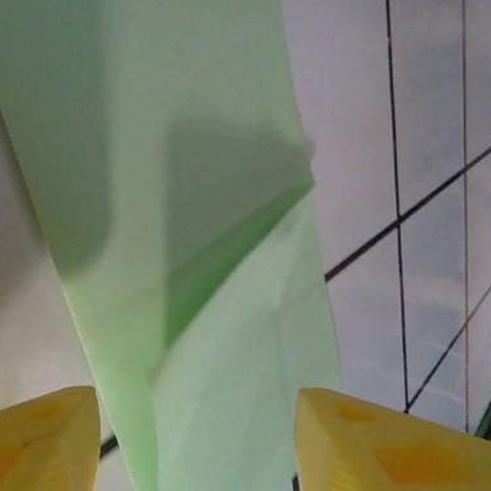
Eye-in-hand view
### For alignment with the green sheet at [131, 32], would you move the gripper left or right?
Left

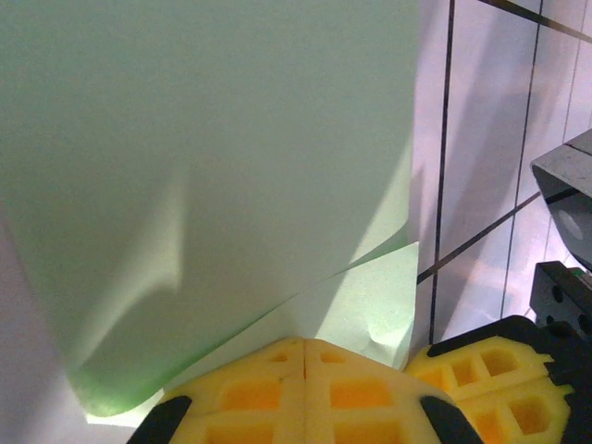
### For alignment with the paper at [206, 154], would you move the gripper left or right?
Left

